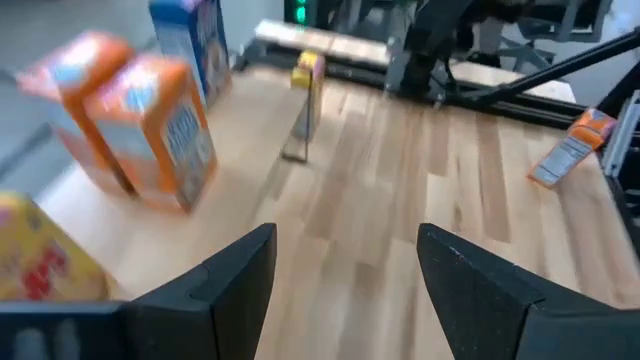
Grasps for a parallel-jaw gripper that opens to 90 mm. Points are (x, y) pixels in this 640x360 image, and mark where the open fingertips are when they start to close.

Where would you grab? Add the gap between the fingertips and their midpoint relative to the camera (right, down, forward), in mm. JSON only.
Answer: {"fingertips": [[562, 125], [604, 149]], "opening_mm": 66, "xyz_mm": [408, -71, 501]}

